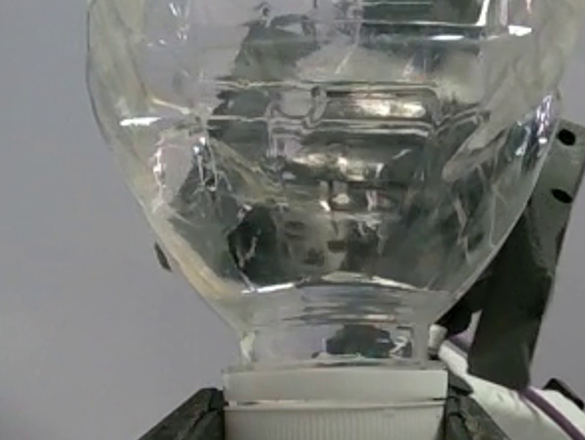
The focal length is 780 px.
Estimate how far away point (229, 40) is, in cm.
10.3
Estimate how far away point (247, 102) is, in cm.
10.5
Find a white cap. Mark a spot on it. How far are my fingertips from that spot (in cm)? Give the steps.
Where the fingertips would meet: at (336, 410), depth ≈ 14.9 cm
White cap: at (325, 423), depth ≈ 12.6 cm
Forward = object depth - fingertip depth = 12.6 - 14.9 = -2.3 cm
Right of the fingertips ≈ -0.1 cm
Down from the fingertips ≈ -0.1 cm
Distance = sqrt(forward^2 + right^2 + down^2) = sqrt((-2.3)^2 + (-0.1)^2 + (-0.1)^2) = 2.3 cm
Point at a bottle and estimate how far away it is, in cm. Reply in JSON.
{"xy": [333, 20], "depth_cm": 10.3}
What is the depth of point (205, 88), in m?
0.104
